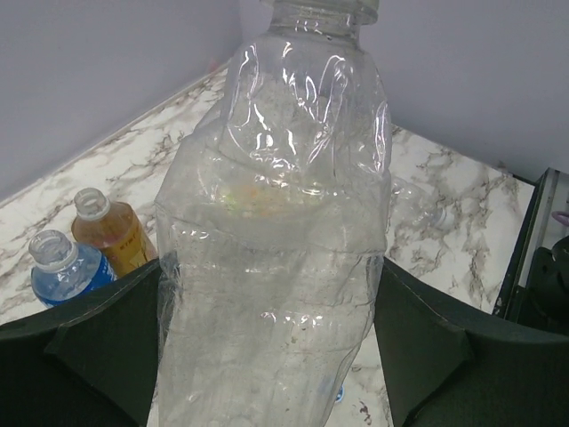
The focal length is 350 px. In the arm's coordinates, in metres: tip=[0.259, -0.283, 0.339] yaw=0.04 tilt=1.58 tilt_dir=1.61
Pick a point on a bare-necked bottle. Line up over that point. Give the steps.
Bare-necked bottle: at (273, 197)
Spot straight below the gripper: (271, 262)
Error right in the picture ≈ 0.001 m
Error up in the picture ≈ 0.017 m
Picture right, in the arm's axes = (cos(yaw), sin(yaw)) = (cos(0.04), sin(0.04)) = (0.999, 0.040)
Picture up, in the arm's axes = (-sin(yaw), cos(yaw)) = (-0.040, 0.999)
Move = error right * picture right + error up * picture up = 0.001 * (0.999, 0.040) + 0.017 * (-0.040, 0.999) = (0.000, 0.017) m
Goal = tip + move = (0.259, -0.283) + (0.000, 0.017) = (0.259, -0.266) m
Length of the move = sqrt(0.000^2 + 0.017^2) = 0.017 m
Lined up before moving (within 0.02 m)? 0.017 < 0.02, so yes
